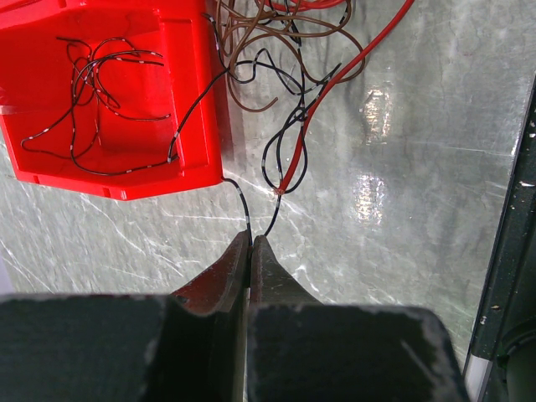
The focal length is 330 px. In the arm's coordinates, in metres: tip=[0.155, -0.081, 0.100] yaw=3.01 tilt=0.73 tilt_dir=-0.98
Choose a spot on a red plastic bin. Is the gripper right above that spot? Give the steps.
Red plastic bin: pixel (172, 28)
Where the gripper would land: (328, 189)
Gap right in the picture ≈ -0.087 m
Gap up in the picture ≈ 0.098 m
Picture right, in the arm's axes = (cos(yaw), sin(yaw)) = (cos(3.01), sin(3.01)) = (-0.991, 0.131)
Picture up, in the arm's axes = (-sin(yaw), cos(yaw)) = (-0.131, -0.991)
Move = gap right * picture right + gap up * picture up = -0.087 * (-0.991, 0.131) + 0.098 * (-0.131, -0.991) = (0.073, -0.109) m
Goal = tip + move = (0.155, -0.081) + (0.073, -0.109) = (0.228, -0.190) m
Length of the move = sqrt(0.073^2 + (-0.109)^2) = 0.131 m
Lined up (within 0.02 m)? 0.131 >= 0.02, so no
